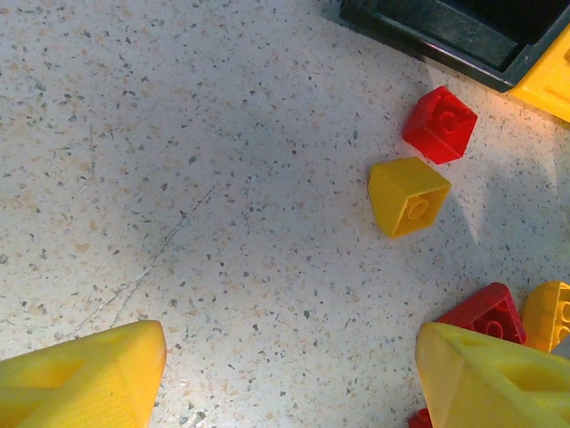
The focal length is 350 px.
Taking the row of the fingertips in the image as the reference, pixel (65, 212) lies above it.
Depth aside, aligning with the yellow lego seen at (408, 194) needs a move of 5.9 centimetres right and 0.2 centimetres up.
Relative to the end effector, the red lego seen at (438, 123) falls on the right.
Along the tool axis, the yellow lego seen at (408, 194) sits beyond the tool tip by 9.3 centimetres.
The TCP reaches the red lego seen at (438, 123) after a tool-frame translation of 8.5 centimetres right, 2.8 centimetres up and 13.6 centimetres forward.
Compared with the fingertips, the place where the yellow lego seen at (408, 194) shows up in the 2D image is higher.
